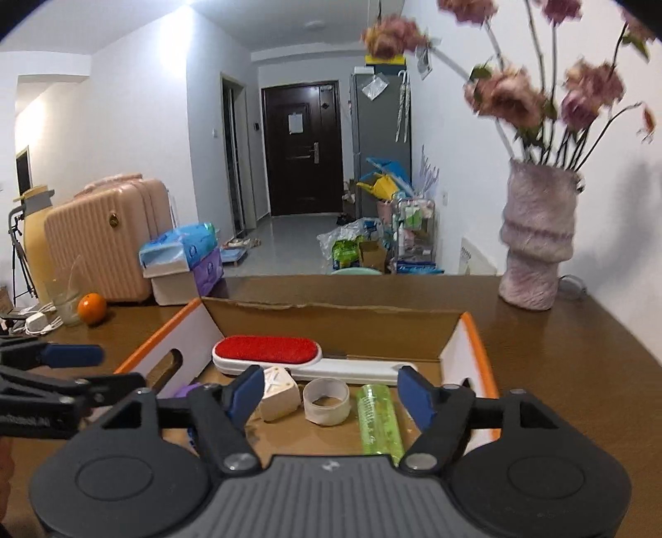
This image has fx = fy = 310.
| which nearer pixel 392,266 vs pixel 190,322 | pixel 190,322 |
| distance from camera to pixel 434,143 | 6 feet |
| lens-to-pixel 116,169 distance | 8 feet |
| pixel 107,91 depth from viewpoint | 6 feet |
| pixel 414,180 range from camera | 8 feet |
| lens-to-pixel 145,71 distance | 6 feet |
